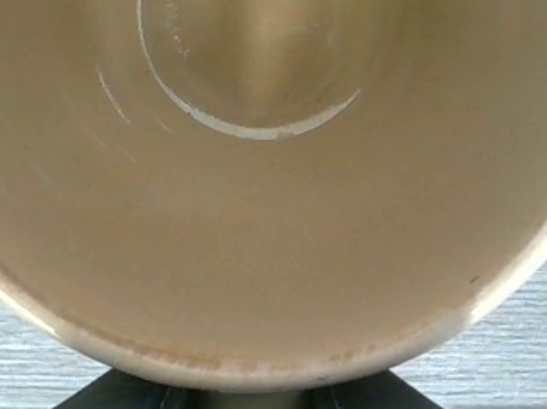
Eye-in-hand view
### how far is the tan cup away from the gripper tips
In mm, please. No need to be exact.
47mm.

